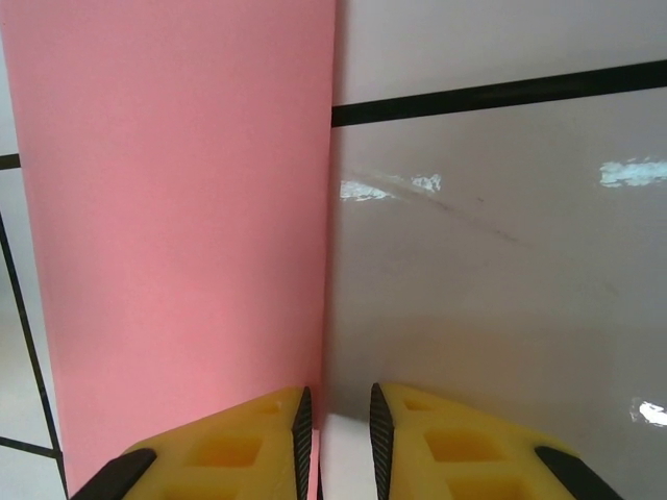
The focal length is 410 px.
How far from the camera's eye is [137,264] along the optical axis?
0.109 meters

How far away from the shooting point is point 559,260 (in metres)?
0.073

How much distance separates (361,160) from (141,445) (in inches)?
2.51

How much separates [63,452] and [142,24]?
0.461 feet

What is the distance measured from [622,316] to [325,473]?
7.6 cm

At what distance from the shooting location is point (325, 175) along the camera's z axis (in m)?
0.085

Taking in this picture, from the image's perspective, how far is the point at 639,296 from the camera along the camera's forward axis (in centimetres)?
7.0

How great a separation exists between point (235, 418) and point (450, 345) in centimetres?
4.4

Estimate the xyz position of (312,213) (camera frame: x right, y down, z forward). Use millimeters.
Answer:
(-4, -9, 88)

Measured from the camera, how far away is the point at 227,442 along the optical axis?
0.071m

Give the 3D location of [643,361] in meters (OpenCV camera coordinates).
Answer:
(0.055, 0.019, 0.072)

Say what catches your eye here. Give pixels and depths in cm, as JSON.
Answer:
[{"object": "pink paper", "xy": [177, 229], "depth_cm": 10.2}]

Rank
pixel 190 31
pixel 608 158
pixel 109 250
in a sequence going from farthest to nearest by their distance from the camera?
pixel 109 250, pixel 190 31, pixel 608 158

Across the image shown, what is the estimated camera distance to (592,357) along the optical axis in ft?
0.246

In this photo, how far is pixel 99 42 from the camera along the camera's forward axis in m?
0.098

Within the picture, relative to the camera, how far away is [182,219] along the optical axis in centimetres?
10.1

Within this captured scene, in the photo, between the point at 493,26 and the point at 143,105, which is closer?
the point at 493,26
